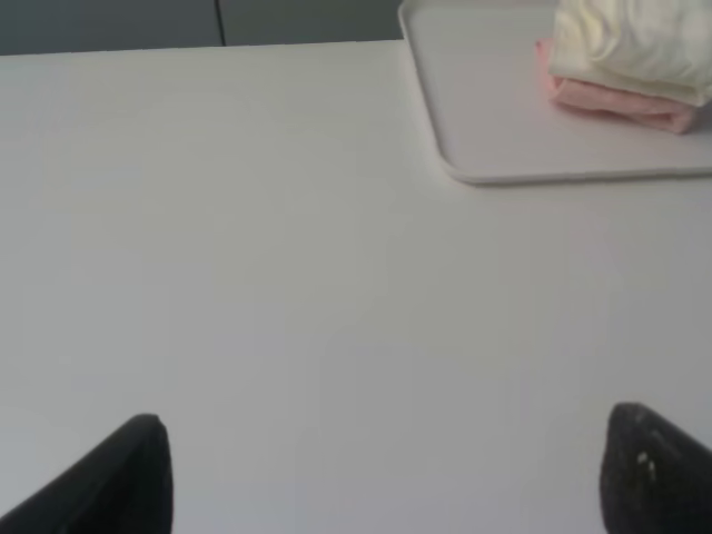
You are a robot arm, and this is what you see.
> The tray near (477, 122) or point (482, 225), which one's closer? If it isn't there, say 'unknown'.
point (482, 225)
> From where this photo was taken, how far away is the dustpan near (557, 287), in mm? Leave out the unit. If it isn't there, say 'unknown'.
unknown
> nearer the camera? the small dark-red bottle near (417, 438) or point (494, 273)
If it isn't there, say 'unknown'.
unknown
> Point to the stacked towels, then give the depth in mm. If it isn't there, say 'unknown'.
(630, 49), 522 mm
